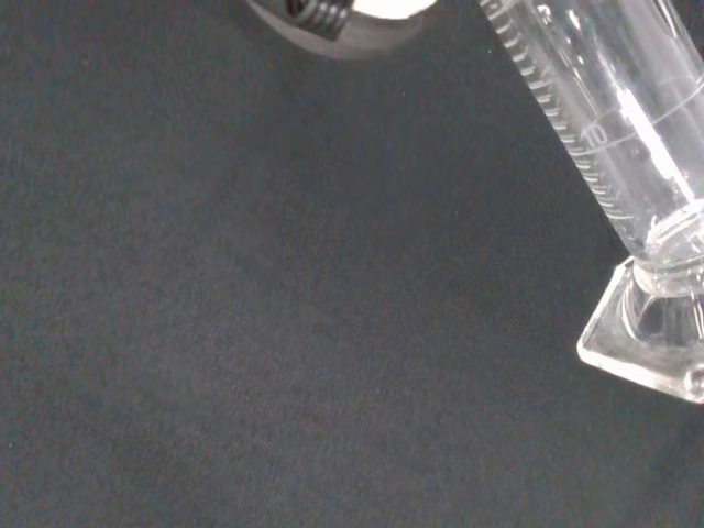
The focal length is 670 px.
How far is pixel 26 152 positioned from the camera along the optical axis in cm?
30.0

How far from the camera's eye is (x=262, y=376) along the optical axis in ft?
0.978

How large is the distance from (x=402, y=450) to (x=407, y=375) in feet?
0.108

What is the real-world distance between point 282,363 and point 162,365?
0.053 meters

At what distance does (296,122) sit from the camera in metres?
0.294

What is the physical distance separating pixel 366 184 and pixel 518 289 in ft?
0.264

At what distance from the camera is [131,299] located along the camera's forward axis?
0.984ft

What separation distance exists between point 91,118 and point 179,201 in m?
0.053

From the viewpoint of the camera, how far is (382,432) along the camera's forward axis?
29.6cm

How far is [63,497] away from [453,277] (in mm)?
200

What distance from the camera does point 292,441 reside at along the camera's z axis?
29.8 centimetres

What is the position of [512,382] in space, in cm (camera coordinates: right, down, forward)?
(6.8, 5.1, 29.3)

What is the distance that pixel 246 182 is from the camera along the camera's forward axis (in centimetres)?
29.6

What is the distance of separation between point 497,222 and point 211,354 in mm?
139

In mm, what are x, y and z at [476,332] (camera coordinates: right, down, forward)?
(53, 30, 294)

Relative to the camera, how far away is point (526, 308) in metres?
0.292

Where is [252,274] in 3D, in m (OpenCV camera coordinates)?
(-0.045, 0.004, 0.297)

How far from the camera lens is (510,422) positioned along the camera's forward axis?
294mm
